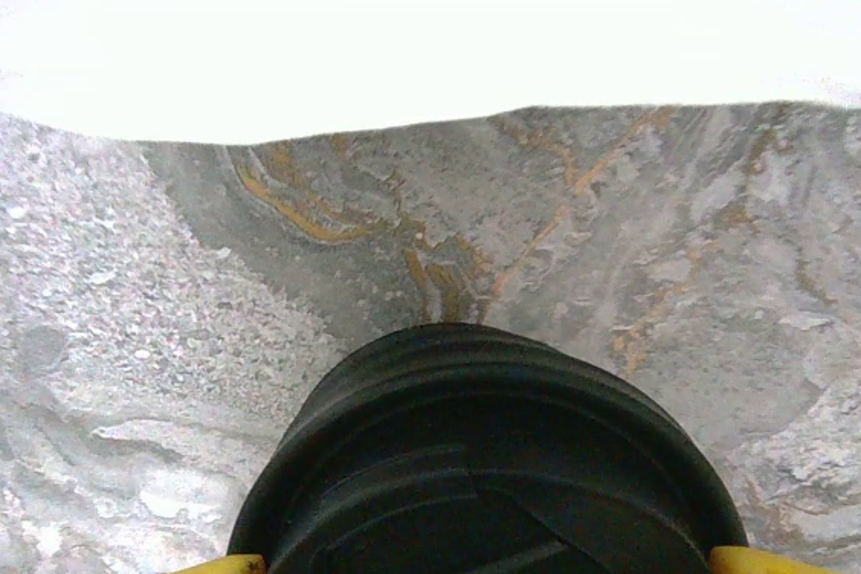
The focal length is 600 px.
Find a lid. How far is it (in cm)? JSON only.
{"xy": [486, 538], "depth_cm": 7.9}
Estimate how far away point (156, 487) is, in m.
0.156
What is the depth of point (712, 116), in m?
0.154
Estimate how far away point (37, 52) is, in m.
0.134
